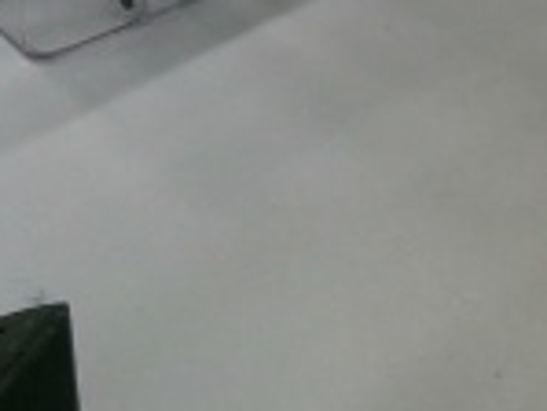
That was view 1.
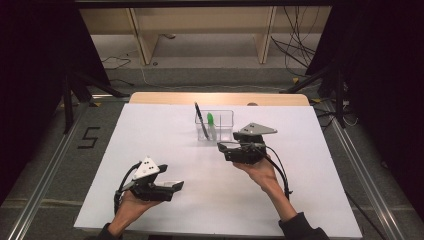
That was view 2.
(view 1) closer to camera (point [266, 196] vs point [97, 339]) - point [97, 339]
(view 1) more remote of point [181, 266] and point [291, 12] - point [291, 12]
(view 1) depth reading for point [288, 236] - 221 mm
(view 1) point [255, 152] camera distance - 244 mm
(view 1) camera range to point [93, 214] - 223 mm
